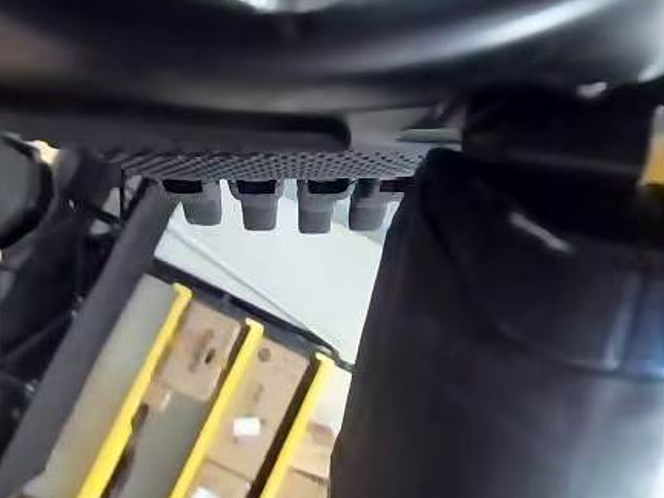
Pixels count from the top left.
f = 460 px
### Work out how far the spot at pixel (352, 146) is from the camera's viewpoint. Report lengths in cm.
6.2 centimetres

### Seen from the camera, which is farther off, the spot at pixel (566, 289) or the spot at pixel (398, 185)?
the spot at pixel (398, 185)

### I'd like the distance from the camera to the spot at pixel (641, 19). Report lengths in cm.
4.4 centimetres

